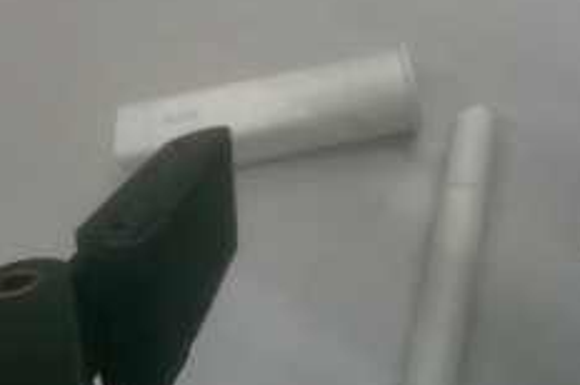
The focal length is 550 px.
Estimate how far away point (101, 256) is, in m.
0.064
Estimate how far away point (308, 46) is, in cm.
19.4
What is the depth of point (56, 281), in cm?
6.3
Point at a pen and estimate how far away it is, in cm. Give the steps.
Position in the image: (451, 246)
Edge pixels: (427, 261), (477, 269)
Span in the image = sqrt((477 - 427)^2 + (269 - 261)^2) = 51 px
Actual span ≈ 1.3 cm
Distance = focal length * actual span / span in the image = 550 * 1.3 / 51 = 14.0 cm
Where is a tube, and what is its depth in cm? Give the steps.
Position in the image: (268, 113)
Edge pixels: (113, 150), (417, 88)
Span in the image = sqrt((417 - 113)^2 + (150 - 88)^2) = 310 px
Actual span ≈ 8.8 cm
Distance = focal length * actual span / span in the image = 550 * 8.8 / 310 = 15.6 cm
